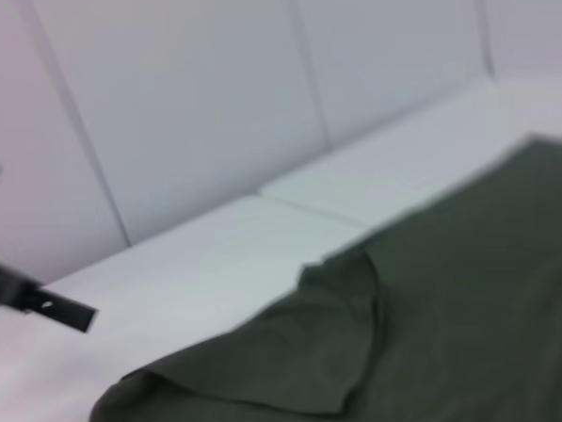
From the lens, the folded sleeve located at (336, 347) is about 0.475 meters away.
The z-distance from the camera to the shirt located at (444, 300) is 0.506 meters.
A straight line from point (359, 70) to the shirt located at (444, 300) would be 0.635 meters long.
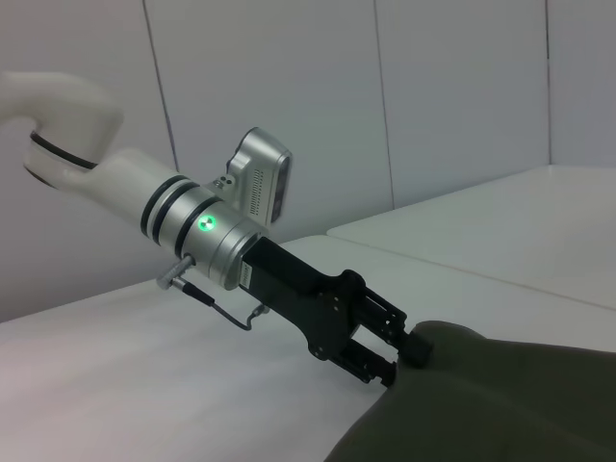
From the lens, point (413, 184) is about 1.136 meters away.
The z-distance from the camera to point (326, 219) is 1.055 meters.
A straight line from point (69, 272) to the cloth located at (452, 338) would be 0.611 meters long.
